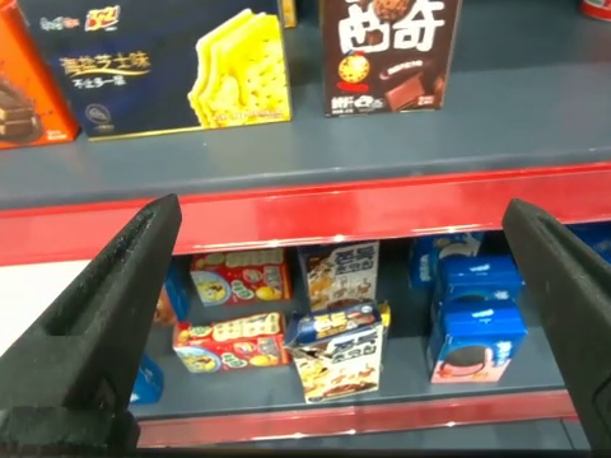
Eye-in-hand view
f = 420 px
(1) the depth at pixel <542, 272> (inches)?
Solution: 3.9
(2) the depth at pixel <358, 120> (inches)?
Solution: 12.7
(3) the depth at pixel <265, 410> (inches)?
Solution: 22.3
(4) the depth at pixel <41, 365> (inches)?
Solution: 2.7
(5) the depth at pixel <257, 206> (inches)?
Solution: 10.9
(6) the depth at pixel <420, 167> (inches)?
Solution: 11.2
